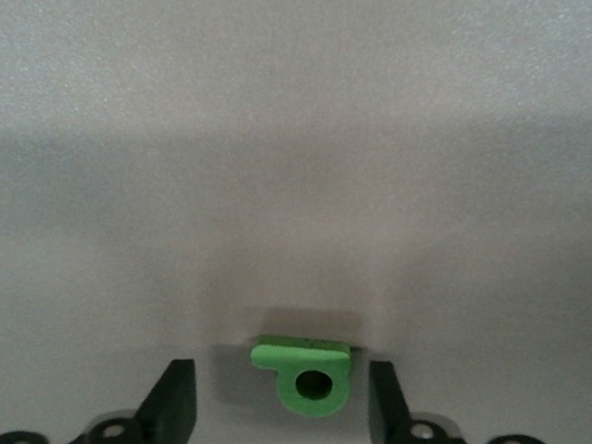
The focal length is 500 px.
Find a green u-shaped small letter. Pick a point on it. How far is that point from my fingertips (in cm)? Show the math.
Where the fingertips would meet: pixel (280, 403), depth ≈ 16.4 cm
Green u-shaped small letter: pixel (311, 369), depth ≈ 15.6 cm
Forward = object depth − fingertip depth = 15.6 − 16.4 = -0.8 cm
Right of the fingertips ≈ 1.0 cm
Down from the fingertips ≈ -1.4 cm
Distance = √(forward² + right² + down²) = √((-0.8)² + 1.0² + (-1.4)²) = 1.9 cm
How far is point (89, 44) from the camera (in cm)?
14.4
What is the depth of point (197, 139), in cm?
14.9
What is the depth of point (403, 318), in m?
0.160
